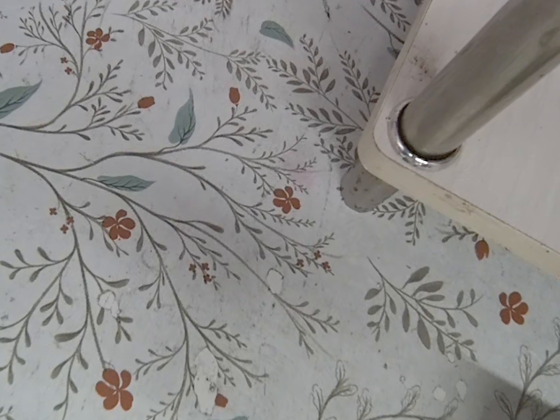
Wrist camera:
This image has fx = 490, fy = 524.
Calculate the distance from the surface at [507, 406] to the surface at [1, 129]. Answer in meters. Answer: 0.287
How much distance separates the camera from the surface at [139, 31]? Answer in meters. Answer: 0.272
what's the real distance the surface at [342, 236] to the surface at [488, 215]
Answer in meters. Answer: 0.073
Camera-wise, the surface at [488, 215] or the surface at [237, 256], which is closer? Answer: surface at [488, 215]
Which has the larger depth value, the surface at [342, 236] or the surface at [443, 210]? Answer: surface at [342, 236]
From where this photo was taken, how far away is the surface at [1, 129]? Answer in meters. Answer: 0.235
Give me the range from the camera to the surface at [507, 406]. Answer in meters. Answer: 0.258
